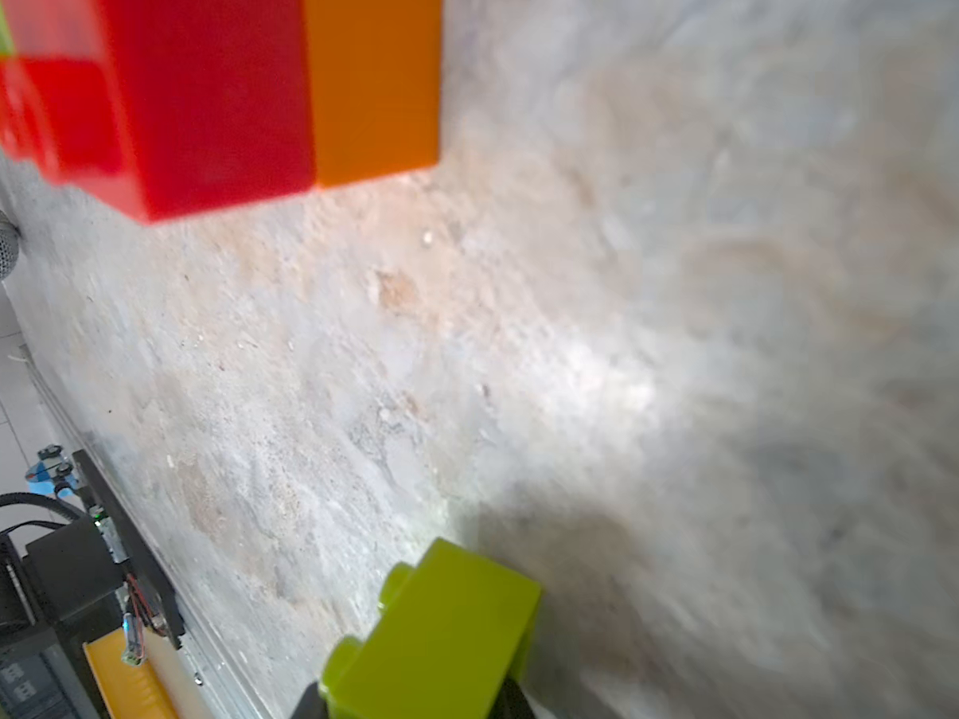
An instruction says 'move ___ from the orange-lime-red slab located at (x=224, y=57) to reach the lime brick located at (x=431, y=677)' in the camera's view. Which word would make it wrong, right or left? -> left
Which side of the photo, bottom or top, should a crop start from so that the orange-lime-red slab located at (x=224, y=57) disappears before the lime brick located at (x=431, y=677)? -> top
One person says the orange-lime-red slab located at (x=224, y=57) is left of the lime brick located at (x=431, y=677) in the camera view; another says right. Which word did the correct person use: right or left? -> left
